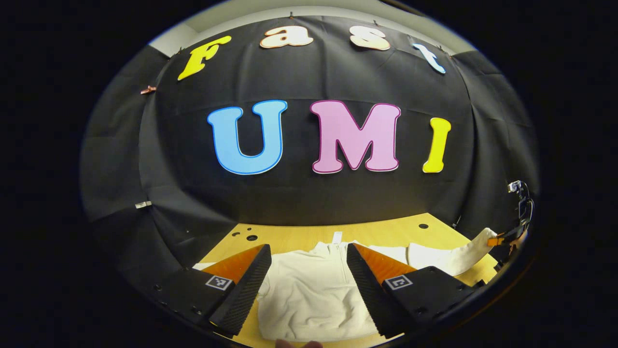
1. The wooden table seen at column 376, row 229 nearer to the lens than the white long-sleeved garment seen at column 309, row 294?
No.
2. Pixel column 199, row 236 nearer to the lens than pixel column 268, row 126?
No.
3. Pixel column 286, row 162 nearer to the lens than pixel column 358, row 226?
Yes.
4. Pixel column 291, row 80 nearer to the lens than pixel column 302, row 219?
Yes.
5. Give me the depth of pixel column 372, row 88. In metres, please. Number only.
0.469
